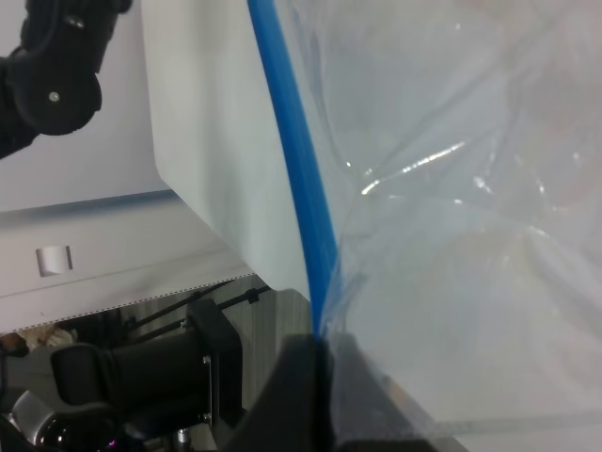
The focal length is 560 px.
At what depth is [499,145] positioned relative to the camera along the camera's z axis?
0.962 feet

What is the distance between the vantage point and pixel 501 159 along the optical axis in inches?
11.54

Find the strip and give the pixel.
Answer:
(291,160)

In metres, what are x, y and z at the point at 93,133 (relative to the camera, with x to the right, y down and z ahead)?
(-0.299, -0.140, 0.833)

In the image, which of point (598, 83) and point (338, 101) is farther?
point (338, 101)

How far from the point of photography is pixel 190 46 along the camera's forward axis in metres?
0.642

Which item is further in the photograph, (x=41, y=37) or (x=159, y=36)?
(x=159, y=36)

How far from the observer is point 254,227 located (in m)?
0.571

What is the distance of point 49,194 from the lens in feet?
2.798

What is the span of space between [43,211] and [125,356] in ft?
2.862

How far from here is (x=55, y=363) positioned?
511 millimetres

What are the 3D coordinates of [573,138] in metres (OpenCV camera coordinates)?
(0.123, -0.041, 0.257)

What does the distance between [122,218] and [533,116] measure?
48.55 inches

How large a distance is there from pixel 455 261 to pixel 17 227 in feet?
3.975

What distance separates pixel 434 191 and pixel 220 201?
1.148 feet

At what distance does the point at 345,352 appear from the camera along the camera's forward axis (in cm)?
10.6

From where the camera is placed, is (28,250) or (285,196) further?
(28,250)

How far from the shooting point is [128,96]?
827mm
